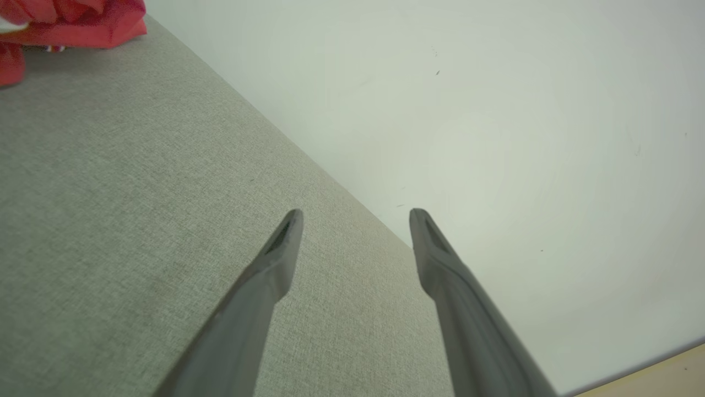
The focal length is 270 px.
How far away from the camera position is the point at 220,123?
0.26 metres

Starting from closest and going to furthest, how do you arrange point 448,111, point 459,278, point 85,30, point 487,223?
1. point 459,278
2. point 85,30
3. point 448,111
4. point 487,223

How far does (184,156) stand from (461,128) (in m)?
0.50

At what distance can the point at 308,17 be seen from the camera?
0.44m

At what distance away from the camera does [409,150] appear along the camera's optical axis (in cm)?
55.7

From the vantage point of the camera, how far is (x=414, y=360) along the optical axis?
265 mm

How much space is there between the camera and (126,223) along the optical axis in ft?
0.47

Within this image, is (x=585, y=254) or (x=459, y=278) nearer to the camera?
(x=459, y=278)

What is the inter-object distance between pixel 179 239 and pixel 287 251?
114mm

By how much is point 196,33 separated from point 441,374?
632 mm

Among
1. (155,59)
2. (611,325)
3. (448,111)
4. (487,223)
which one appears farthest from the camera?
(611,325)

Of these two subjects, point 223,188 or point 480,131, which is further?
point 480,131

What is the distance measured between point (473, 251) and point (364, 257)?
0.49 m

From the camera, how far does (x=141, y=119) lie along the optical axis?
0.19 meters

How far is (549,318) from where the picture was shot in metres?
0.82

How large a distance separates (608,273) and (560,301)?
14.9 cm

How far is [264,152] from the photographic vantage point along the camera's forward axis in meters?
0.29

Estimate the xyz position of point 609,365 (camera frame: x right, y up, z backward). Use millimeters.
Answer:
(984, -599, -944)

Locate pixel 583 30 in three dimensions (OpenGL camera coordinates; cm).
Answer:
(40.8, 31.6, -44.0)

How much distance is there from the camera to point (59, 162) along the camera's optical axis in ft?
0.44

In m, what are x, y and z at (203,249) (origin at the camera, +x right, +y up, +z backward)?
(-0.096, -0.026, -0.168)

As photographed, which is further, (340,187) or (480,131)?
(480,131)

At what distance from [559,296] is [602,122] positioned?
1.700 feet
